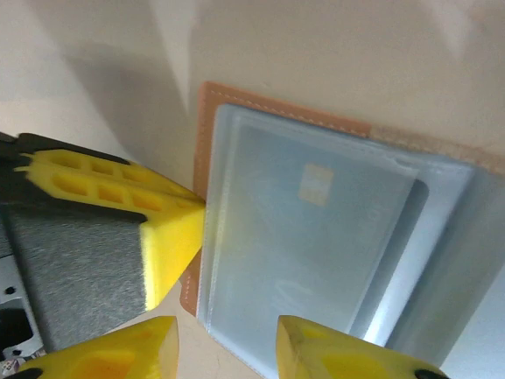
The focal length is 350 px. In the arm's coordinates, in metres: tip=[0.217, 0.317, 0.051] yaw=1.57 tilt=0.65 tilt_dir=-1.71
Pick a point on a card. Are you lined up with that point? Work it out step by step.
Card: pixel (312, 220)
Where the gripper would land if lowered straight down: (278, 287)
Gap right in the image ≈ 0.009 m
Gap up in the image ≈ 0.027 m
Image right, in the arm's axes = (cos(yaw), sin(yaw)) = (cos(1.57), sin(1.57)) = (0.001, 1.000)
Image up, in the arm's axes = (-sin(yaw), cos(yaw)) = (-1.000, 0.001)
Move = gap right * image right + gap up * image up = 0.009 * (0.001, 1.000) + 0.027 * (-1.000, 0.001) = (-0.027, 0.009) m
New position = tip + move = (0.217, 0.317) + (-0.027, 0.009) = (0.190, 0.326) m
Distance to move = sqrt((-0.027)^2 + 0.009^2) = 0.028 m
Lined up (within 0.02 m)? 0.028 >= 0.02, so no
